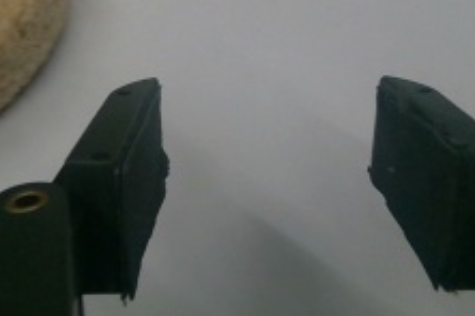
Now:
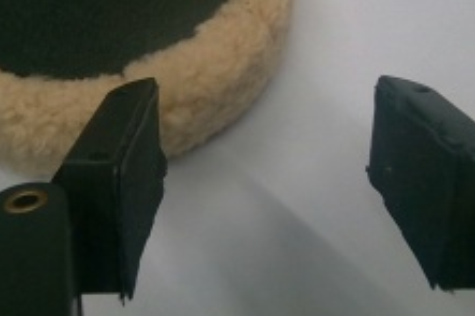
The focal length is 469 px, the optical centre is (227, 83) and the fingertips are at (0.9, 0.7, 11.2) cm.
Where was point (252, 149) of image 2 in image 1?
[24, 141]
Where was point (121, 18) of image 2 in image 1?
out of view
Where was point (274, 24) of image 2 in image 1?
[18, 19]
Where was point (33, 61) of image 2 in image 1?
out of view
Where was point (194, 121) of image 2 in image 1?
out of view
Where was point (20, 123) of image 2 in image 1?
out of view
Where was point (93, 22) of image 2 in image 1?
out of view
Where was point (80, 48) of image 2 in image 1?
out of view
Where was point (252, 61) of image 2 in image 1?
out of view
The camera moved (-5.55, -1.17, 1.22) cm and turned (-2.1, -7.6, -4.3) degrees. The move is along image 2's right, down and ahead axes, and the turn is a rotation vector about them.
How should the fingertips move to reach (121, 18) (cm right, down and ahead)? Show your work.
In image 1: out of view, so can't triangulate
Depth ≈ 13.8 cm
Right of the camera = (x - centre x) * depth / focal length = (121 - 227) * 13.8 / 469 = -3.1 cm
Down from the camera = (y - centre y) * depth / focal length = (18 - 83) * 13.8 / 469 = -1.9 cm
From the fingertips = (right, down, depth) - fingertips = (-3.1, -1.9, 13.8) - (0.9, 0.7, 11.2) = (-4.0, -2.6, 2.6) cm
Between the fingers? no
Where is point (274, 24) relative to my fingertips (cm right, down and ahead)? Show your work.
In image 1: (18, 19)
Lens distortion: small
Corrected for the turn = (18, 19) rotated by (2.1, 7.6, 4.3) degrees = (93, -8)
Parallax in x = 93 - 274 = -181 px
Pixels from centre = 93 - 227 = -134 px
Depth = (focal length * move right - pixels from centre * move ahead) / parallax = (469 * (-5.55) - (-134) * 1.22) / (-181) = (-2602.95 - (-163.48)) / (-181) = -2439.47 / (-181) = 13.5 cm
Right of the camera = (x - centre x) * depth / focal length = (274 - 227) * 13.5 / 469 = 1.4 cm
Down from the camera = (y - centre y) * depth / focal length = (24 - 83) * 13.5 / 469 = -1.7 cm
From the fingertips = (right, down, depth) - fingertips = (1.4, -1.7, 13.5) - (0.9, 0.7, 11.2) = (0.5, -2.4, 2.3) cm
Between the fingers? no
